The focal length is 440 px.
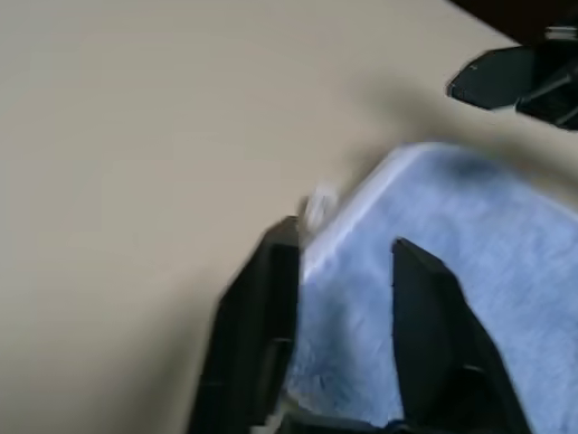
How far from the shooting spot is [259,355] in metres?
0.081

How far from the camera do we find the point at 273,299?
0.297 feet

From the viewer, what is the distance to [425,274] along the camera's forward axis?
0.335ft

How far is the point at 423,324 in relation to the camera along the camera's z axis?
0.317ft

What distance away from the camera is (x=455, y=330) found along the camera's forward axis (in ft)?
0.281

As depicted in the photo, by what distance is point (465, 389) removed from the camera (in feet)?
0.260

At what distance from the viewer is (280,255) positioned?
3.96 inches

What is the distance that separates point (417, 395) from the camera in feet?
0.292

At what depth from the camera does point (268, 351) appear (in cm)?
8.3

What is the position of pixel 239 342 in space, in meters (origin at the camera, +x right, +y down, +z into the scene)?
(-0.009, 0.023, 0.080)
